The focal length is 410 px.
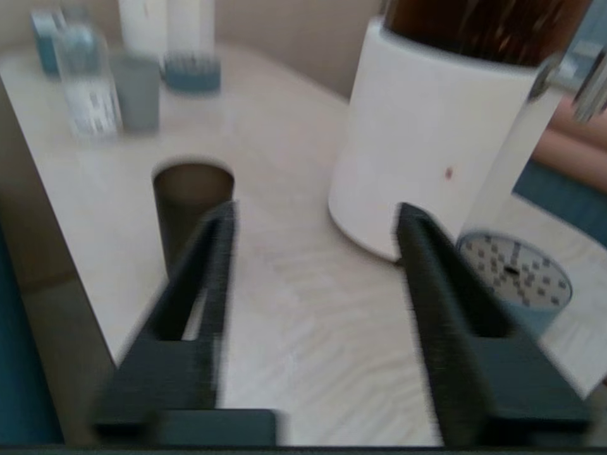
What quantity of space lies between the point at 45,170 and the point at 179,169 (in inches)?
11.96

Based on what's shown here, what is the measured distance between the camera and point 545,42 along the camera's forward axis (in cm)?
37.4

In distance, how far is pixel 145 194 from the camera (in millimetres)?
558

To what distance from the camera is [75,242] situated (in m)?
0.459

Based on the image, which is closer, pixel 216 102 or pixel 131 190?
pixel 131 190

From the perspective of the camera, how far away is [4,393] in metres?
0.590

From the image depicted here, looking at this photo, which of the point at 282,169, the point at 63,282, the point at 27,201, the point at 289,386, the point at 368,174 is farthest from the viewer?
the point at 63,282

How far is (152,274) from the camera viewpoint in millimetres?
436

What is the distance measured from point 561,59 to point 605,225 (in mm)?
1066

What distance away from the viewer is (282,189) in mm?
626

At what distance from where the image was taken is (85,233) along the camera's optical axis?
47.4 centimetres

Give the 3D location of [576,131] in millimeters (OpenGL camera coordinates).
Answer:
(746, 262, -1171)

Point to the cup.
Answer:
[190,201]

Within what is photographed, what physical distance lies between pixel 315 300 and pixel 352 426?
0.463 feet

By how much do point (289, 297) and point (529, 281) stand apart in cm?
26.0

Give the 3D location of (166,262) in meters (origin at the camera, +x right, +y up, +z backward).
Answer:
(-0.142, -0.036, -0.418)

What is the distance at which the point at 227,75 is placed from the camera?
103.7 centimetres

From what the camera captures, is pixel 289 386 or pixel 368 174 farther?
pixel 368 174
